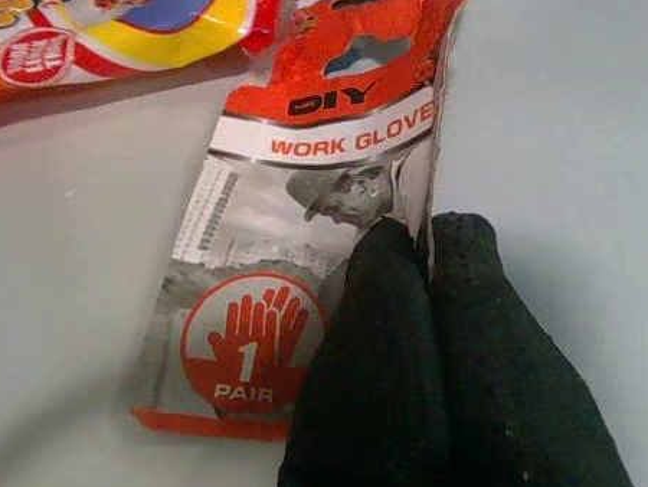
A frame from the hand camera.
Q: How much farther from the viewer is the surface at <304, 339> than the surface at <506, 298>? Reply in plain English.
A: It's 3 cm deeper.
Q: Looking at this photo, is the surface at <59, 456> farther from the camera than the surface at <532, 113>? Reply YES or NO.
A: NO
Q: is the surface at <560, 190> closer than 7.8 cm to the camera
Reply YES or NO.
A: NO
Q: Depth order question: does the surface at <174, 162> come after the surface at <16, 427> going away from the camera? Reply YES or NO.
A: YES
